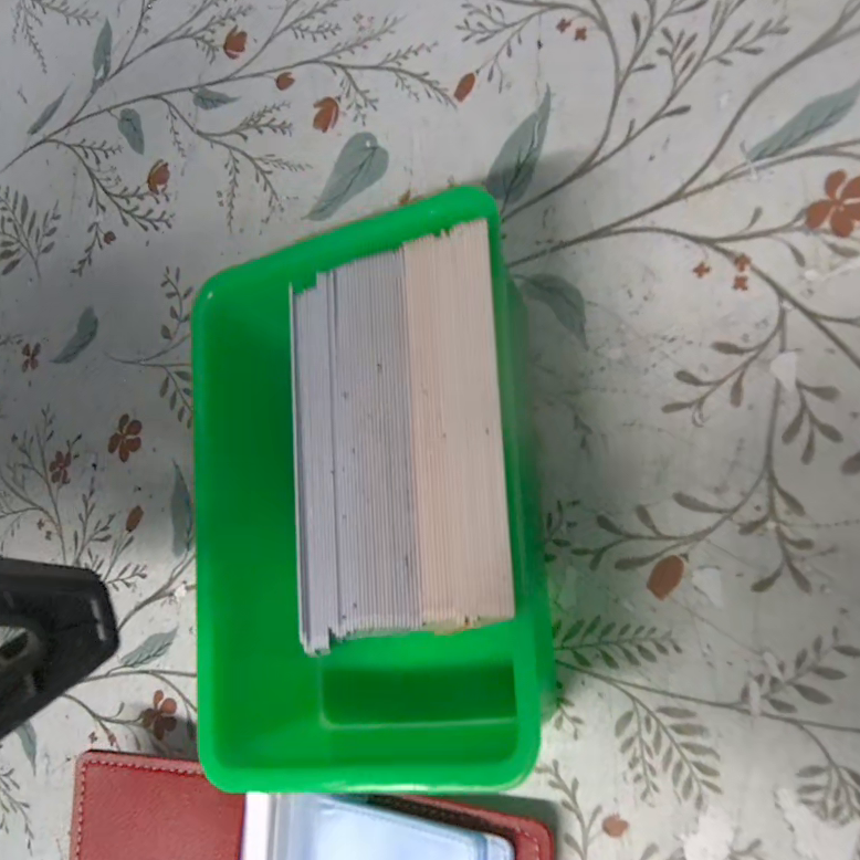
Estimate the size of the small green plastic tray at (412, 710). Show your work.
Physical size ≈ 13.0 cm
Edges: (369, 218), (378, 790)
Size in the image = √((378 − 369)² + (790 − 218)²) = 572 px
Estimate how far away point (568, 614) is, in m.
0.199
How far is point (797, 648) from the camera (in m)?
0.174
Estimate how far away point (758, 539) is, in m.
0.180
